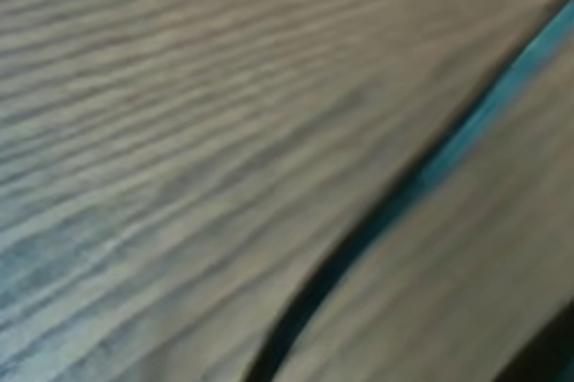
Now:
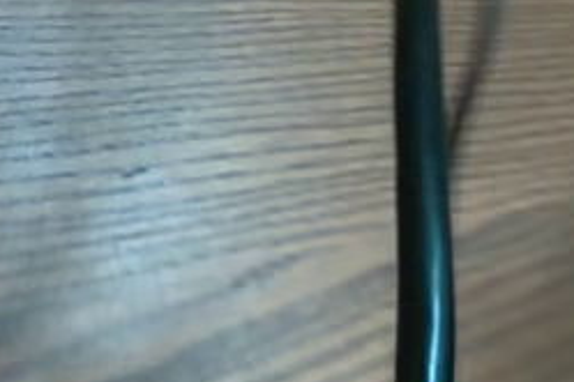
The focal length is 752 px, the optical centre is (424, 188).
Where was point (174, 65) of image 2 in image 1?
out of view
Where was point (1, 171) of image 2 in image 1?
out of view
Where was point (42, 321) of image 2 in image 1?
out of view
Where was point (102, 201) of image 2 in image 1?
out of view
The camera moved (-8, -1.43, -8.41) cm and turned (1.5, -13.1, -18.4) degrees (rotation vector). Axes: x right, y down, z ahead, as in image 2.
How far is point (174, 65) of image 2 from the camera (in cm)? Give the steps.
Match in image 1: out of view, so can't triangulate
Depth: about 20.9 cm
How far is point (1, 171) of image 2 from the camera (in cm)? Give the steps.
Match in image 1: out of view, so can't triangulate
Depth: about 18.3 cm
